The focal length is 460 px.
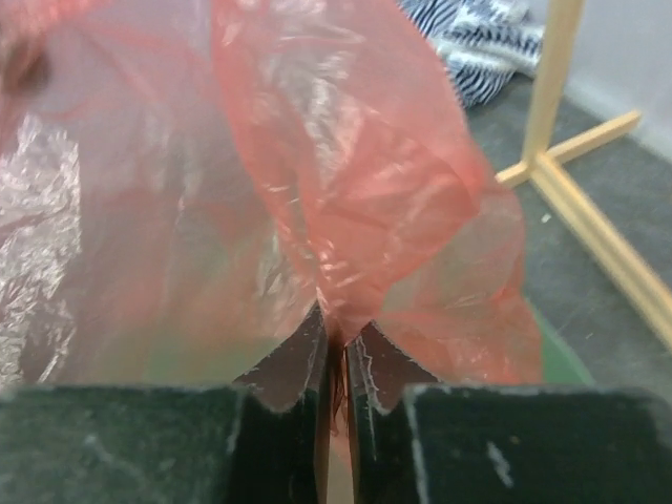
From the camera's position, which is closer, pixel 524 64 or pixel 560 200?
pixel 560 200

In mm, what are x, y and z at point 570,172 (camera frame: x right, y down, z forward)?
(272, -92, 518)

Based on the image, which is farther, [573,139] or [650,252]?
[573,139]

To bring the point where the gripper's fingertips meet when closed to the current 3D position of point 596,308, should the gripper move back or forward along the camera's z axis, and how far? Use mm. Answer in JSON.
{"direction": "forward", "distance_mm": 294}

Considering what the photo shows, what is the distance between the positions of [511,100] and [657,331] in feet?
1.079

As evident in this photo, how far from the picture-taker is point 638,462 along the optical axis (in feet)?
0.096

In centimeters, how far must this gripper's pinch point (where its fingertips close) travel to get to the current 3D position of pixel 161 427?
11.9

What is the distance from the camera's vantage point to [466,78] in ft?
1.806

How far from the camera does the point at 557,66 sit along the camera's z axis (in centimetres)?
38.8

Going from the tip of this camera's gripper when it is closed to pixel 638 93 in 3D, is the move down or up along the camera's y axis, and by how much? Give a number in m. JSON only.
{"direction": "up", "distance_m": 0.200}

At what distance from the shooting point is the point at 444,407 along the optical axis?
32mm

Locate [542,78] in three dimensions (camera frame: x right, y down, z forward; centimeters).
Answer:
(18.5, -15.6, 40.3)

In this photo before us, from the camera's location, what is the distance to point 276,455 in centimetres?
4.1

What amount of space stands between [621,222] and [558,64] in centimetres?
19.5

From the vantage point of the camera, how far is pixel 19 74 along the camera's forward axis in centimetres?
14.2

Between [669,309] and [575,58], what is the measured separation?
341mm

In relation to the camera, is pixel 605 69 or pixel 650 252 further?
pixel 605 69

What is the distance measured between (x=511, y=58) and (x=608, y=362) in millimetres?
375

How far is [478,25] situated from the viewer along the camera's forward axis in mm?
562

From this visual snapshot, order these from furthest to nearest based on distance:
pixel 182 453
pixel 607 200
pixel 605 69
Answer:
pixel 605 69, pixel 607 200, pixel 182 453

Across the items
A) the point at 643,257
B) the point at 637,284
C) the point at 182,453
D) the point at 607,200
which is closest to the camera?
the point at 182,453

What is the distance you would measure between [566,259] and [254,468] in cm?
50.6

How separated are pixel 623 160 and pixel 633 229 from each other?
0.300 feet

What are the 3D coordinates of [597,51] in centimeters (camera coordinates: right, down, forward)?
(31.2, -23.8, 53.1)

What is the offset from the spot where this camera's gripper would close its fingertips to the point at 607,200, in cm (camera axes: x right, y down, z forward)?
(29.9, -7.4, 34.3)

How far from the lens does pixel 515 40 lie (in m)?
0.556

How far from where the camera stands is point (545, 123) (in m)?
0.448
